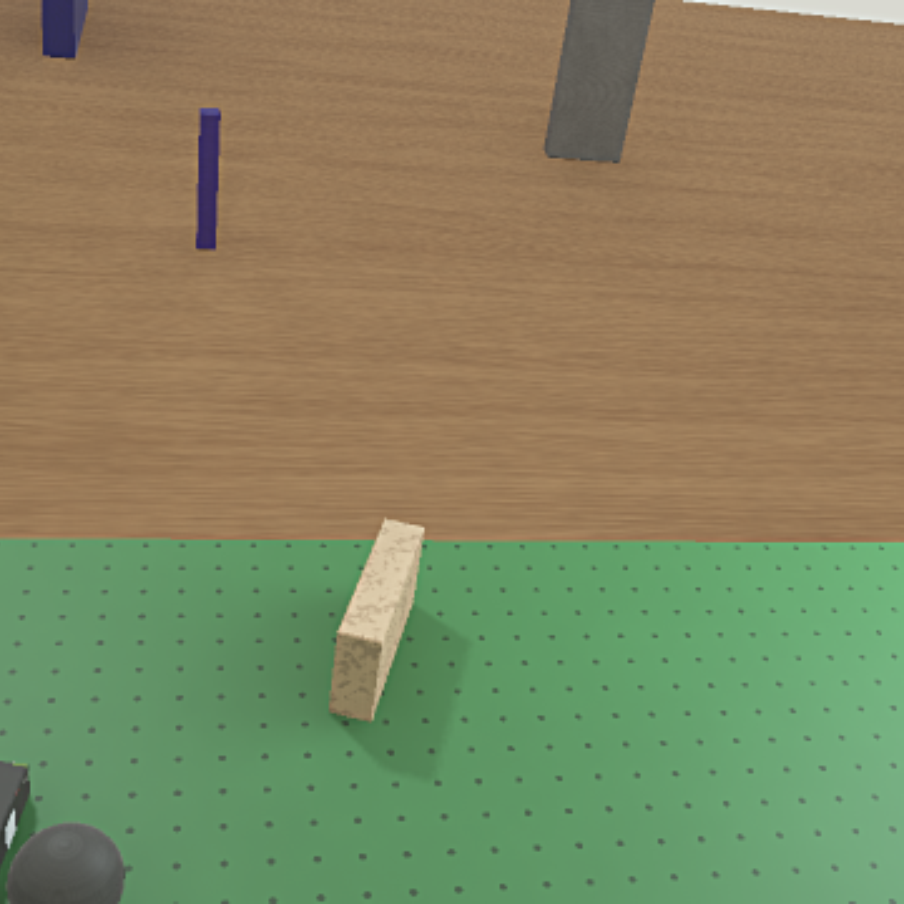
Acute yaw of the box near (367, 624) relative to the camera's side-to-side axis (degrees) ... 79°
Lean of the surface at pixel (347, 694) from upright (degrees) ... 0°
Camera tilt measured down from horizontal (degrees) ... 33°
